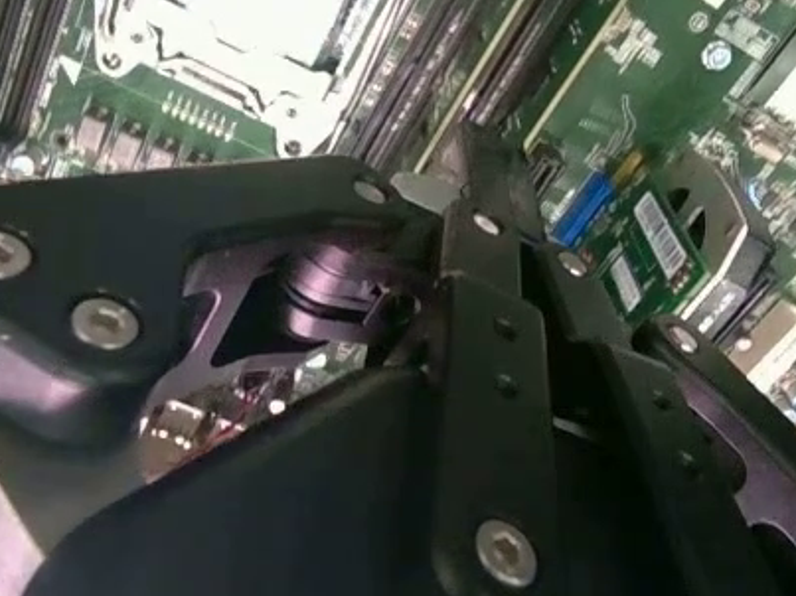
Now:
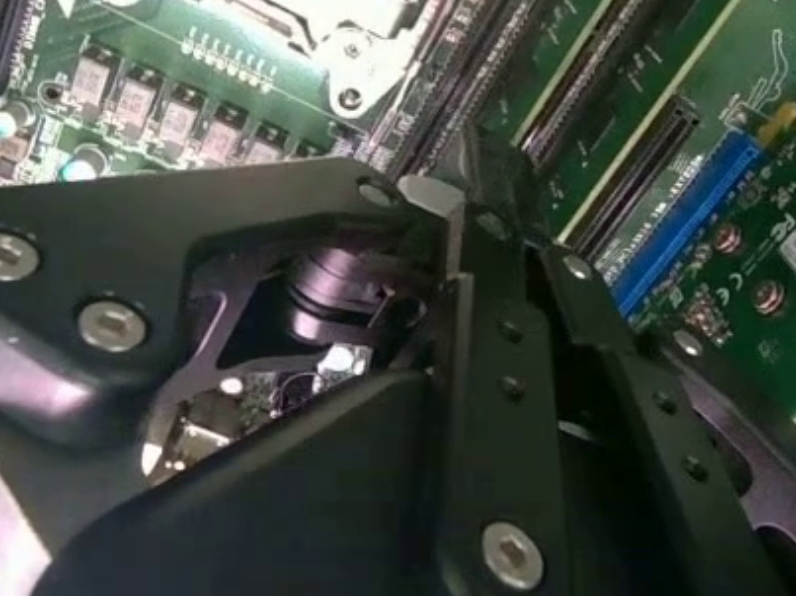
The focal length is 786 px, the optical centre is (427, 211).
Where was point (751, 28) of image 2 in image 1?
[601, 96]
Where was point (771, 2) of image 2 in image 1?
[617, 75]
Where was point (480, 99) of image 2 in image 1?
[395, 146]
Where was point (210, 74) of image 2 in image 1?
[184, 127]
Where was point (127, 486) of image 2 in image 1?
on the gripper
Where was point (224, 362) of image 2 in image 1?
on the gripper
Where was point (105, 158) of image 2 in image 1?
hidden
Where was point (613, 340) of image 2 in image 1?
on the gripper
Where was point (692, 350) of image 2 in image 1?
on the gripper
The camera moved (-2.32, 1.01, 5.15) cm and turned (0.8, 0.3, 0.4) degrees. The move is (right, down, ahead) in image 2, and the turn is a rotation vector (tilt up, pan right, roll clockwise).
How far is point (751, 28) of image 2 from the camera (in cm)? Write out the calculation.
Match in image 1: (601, 96)
Lens distortion: small
Corrected for the turn = (601, 96) rotated by (-0.8, -0.3, -0.4) degrees = (596, 106)
Parallax in x = 596 − 751 = -155 px
Pixels from centre = 596 − 427 = 169 px
Depth = (focal length × move right − pixels from centre × move ahead) ÷ parallax = (786 × (-2.32) − 169 × 5.15) ÷ (-155) = (-1823.52 − 870.35) ÷ (-155) = -2693.87 ÷ (-155) = 17.4 cm
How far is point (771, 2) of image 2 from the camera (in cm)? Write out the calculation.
Match in image 1: (617, 75)
Lens distortion: small
Corrected for the turn = (617, 75) rotated by (-0.8, -0.3, -0.4) degrees = (611, 85)
Parallax in x = 611 − 771 = -160 px
Pixels from centre = 611 − 427 = 184 px
Depth = (focal length × move right − pixels from centre × move ahead) ÷ parallax = (786 × (-2.32) − 184 × 5.15) ÷ (-160) = (-1823.52 − 947.6) ÷ (-160) = -2771.12 ÷ (-160) = 17.3 cm
